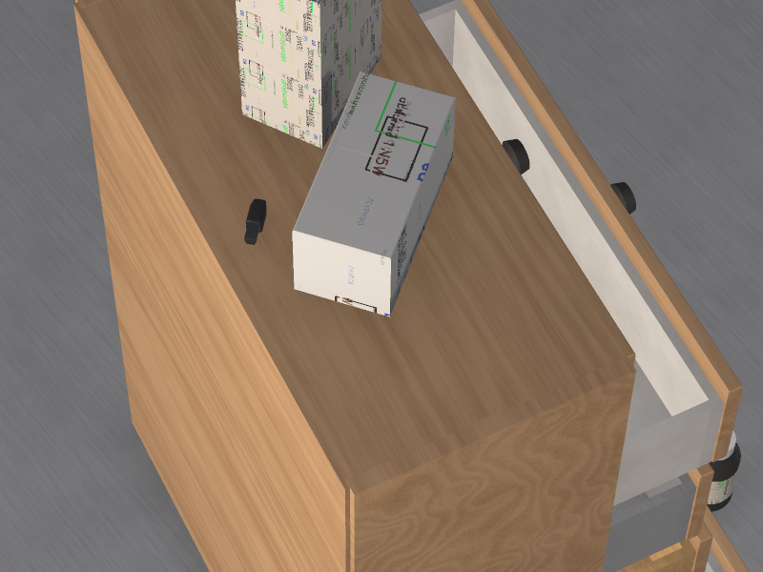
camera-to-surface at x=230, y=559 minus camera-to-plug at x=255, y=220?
roughly 0.43 metres
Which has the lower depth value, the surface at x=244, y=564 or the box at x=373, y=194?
the box at x=373, y=194
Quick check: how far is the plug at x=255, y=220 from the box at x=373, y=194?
roughly 0.10 metres
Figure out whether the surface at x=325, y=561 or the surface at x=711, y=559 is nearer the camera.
the surface at x=325, y=561
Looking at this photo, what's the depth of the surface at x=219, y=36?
roughly 1.98 metres
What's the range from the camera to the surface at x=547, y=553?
roughly 2.01 metres
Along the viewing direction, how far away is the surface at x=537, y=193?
roughly 2.18 metres
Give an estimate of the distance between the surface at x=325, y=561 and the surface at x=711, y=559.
roughly 0.51 metres
